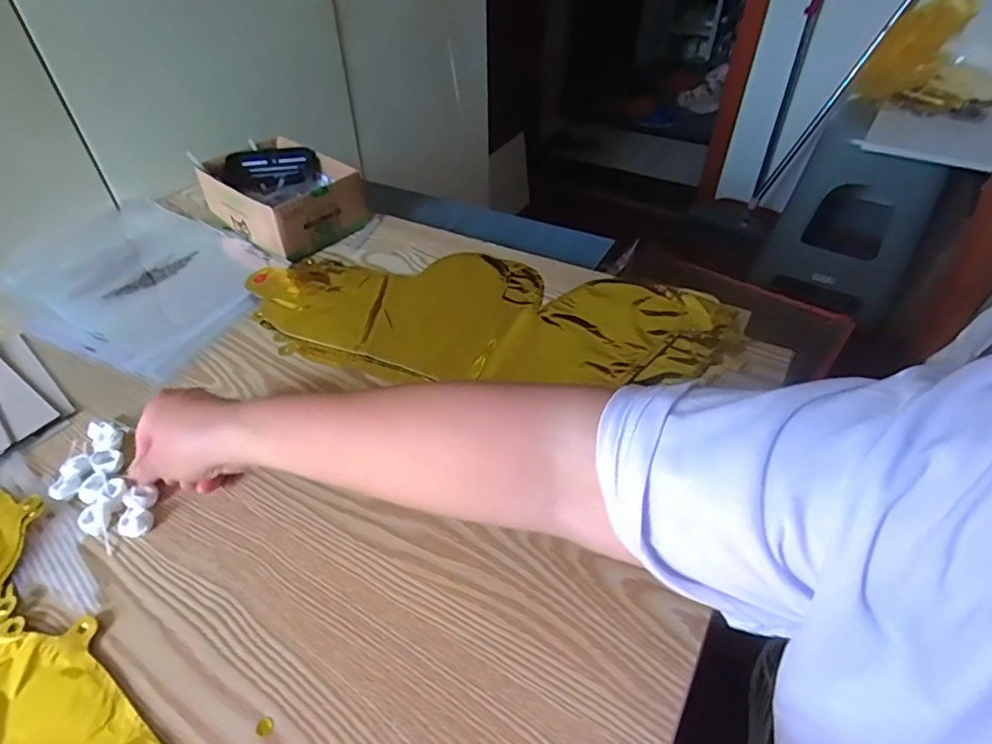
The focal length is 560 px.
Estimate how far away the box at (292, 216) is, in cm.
68.7
